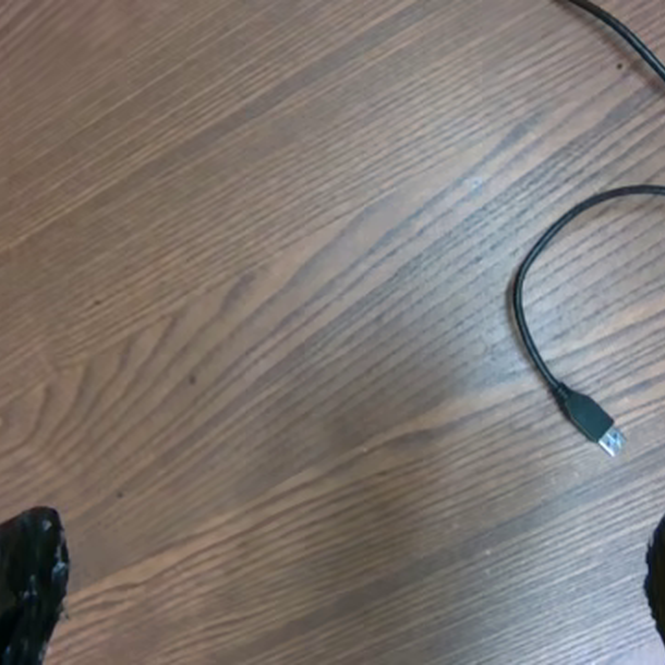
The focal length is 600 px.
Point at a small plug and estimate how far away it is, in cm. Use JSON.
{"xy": [588, 414], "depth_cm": 32.5}
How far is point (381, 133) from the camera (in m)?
0.350
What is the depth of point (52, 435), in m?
0.372
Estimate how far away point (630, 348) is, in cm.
32.6
